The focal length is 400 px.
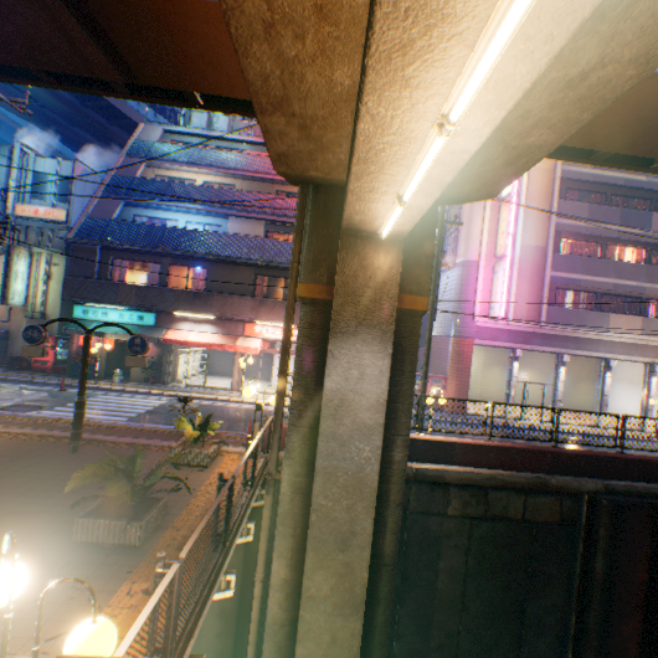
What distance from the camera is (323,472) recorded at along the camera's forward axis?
9.28 metres

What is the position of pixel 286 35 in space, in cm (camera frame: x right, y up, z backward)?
(-43, 305, -418)

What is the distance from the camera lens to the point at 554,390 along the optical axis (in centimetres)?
2305

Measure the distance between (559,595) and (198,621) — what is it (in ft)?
39.4

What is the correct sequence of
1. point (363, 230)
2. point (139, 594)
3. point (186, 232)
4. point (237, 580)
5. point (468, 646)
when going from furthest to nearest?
point (186, 232), point (468, 646), point (237, 580), point (363, 230), point (139, 594)

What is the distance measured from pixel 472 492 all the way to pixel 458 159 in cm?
1038

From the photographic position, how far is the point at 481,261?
22.4 meters

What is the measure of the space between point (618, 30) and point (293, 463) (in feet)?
30.5

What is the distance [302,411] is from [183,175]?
75.9ft

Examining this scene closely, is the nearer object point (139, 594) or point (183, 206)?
point (139, 594)

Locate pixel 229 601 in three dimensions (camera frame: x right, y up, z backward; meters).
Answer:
(-2.73, -7.54, -11.13)

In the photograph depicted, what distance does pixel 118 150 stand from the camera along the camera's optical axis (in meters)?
49.7

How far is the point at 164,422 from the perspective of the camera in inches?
626

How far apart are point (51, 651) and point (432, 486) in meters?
9.79

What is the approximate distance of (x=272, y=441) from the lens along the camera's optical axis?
10.0 meters

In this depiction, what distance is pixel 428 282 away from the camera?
9792mm

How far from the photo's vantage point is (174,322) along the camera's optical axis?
22.9 metres

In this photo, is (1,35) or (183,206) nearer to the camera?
(1,35)

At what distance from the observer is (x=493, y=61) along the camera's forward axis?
3200 mm

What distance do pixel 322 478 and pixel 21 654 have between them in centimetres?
576

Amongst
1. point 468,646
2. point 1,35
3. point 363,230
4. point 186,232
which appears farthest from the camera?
point 186,232

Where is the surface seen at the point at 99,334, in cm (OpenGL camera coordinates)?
(-1218, -31, -2208)

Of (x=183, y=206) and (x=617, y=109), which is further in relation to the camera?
(x=183, y=206)
